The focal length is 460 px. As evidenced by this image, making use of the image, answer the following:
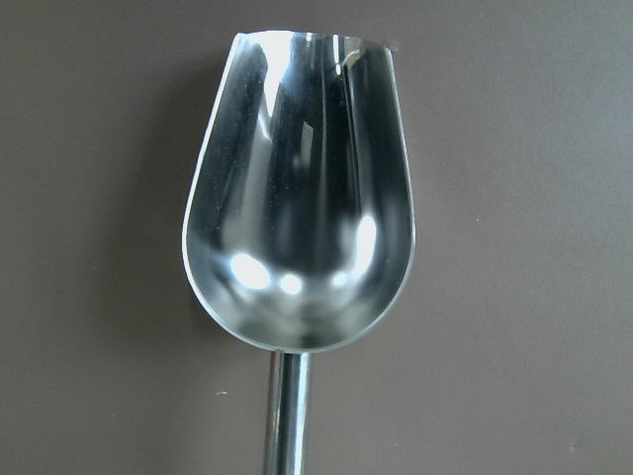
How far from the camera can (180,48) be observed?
0.227m

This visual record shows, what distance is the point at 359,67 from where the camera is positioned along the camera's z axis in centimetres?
22.3

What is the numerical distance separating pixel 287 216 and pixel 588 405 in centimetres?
19.4

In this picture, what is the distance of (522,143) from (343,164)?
0.094 meters

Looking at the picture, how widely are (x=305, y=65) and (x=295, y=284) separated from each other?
10.6 cm

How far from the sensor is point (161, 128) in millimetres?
231

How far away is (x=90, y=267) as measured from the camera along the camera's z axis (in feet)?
0.782

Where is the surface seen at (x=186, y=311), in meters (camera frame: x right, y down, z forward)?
(-0.069, 0.040, 0.241)

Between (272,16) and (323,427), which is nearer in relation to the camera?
(272,16)

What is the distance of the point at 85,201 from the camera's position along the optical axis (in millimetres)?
234

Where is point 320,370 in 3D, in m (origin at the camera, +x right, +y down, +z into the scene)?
(0.002, 0.072, 0.245)

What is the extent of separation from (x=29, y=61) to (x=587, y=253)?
301 millimetres

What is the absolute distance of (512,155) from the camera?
234 mm

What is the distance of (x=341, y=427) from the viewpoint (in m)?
0.249

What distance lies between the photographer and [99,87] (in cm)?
22.9

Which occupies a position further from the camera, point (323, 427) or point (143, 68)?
point (323, 427)

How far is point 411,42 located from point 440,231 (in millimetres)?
96

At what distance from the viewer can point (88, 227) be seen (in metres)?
0.236

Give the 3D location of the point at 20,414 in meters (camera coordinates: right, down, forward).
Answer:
(-0.161, 0.096, 0.246)
